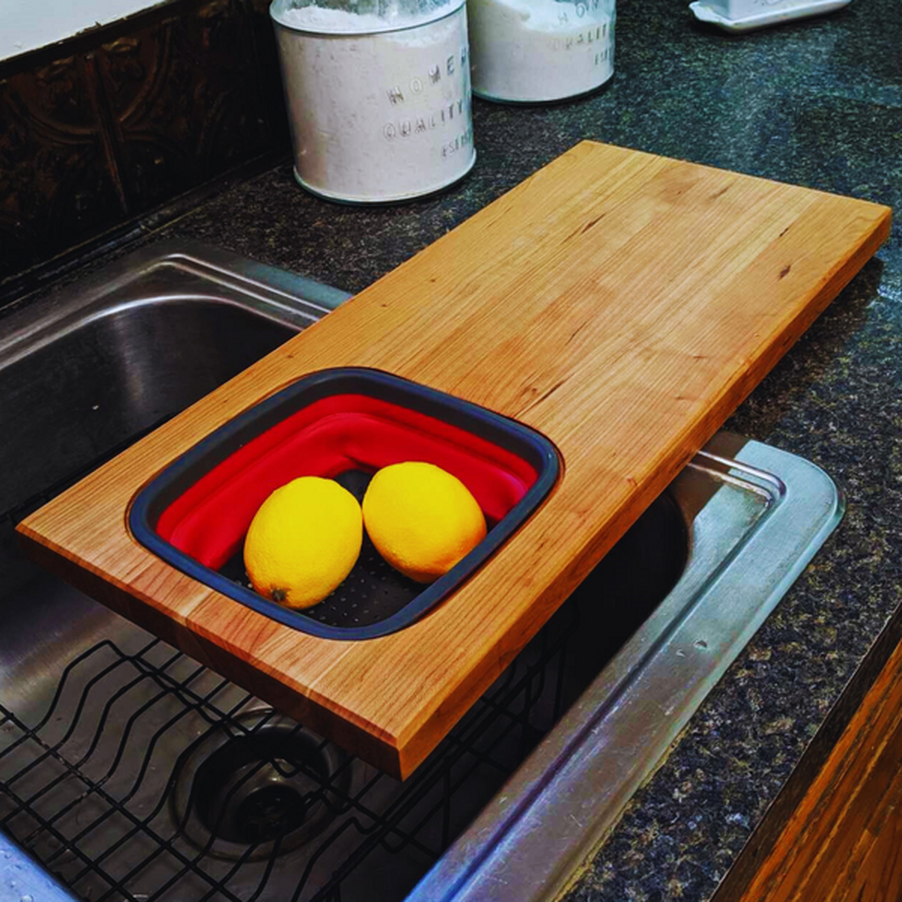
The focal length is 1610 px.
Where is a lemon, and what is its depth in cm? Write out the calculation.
Position in the image: (304, 541)
Edge pixels: (268, 597), (339, 486)
Span in pixels = sqrt((339 - 268)^2 + (597 - 486)^2) = 132 px
Physical span ≈ 7.2 cm
Depth = focal length * physical span / span in pixels = 1610 * 7.2 / 132 = 87.8 cm
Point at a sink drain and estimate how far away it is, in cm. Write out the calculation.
Position in the image: (259, 788)
Edge pixels: (173, 814), (349, 762)
Span in pixels = sqrt((349 - 173)^2 + (814 - 762)^2) = 184 px
Physical span ≈ 11.9 cm
Depth = focal length * physical span / span in pixels = 1610 * 11.9 / 184 = 104.1 cm
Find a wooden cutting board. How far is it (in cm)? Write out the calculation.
Position in the image: (537, 348)
Edge pixels: (182, 648), (814, 191)
Span in pixels = sqrt((814 - 182)^2 + (648 - 191)^2) = 780 px
Physical span ≈ 46.6 cm
Depth = focal length * physical span / span in pixels = 1610 * 46.6 / 780 = 96.2 cm
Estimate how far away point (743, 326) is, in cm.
98.4
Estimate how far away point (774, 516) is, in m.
0.922
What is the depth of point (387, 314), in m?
1.018
